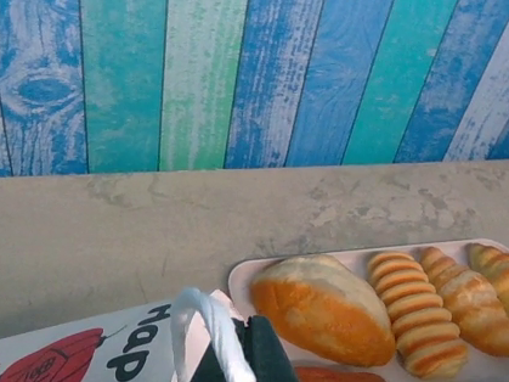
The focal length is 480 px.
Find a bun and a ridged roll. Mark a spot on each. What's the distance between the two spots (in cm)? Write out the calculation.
Bun: at (324, 305), depth ~ 44.1 cm
Ridged roll: at (416, 301), depth ~ 48.3 cm
Gap in the image plane ~ 10.1 cm
Depth gap = 48.3 - 44.1 = 4.2 cm
Total distance = sqrt(gap in the image plane**2 + depth gap**2) = sqrt(10.1**2 + 4.2**2) = 10.9 cm
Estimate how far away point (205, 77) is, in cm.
60.2
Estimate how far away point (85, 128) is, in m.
0.604
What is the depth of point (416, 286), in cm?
49.8
